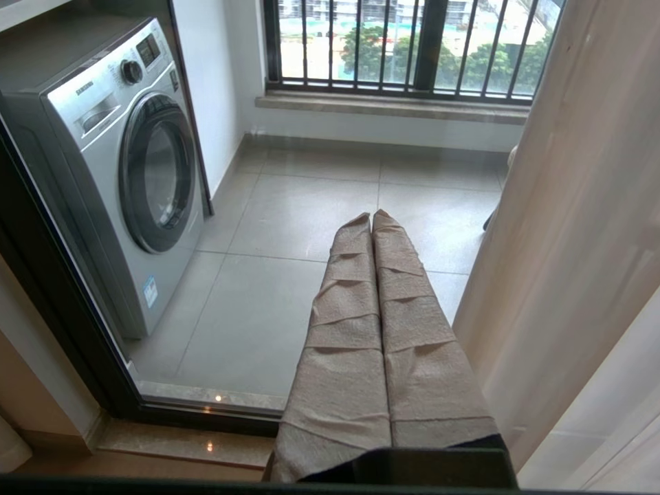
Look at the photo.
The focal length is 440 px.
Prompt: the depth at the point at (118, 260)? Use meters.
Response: ~1.15m

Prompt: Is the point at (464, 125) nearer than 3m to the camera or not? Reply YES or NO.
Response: YES

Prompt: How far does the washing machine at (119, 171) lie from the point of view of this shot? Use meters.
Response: ~1.09m

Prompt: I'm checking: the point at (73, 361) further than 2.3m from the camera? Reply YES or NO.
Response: NO

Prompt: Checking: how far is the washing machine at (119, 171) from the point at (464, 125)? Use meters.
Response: ~1.51m

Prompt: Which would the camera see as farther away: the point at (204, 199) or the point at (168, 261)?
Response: The point at (204, 199)

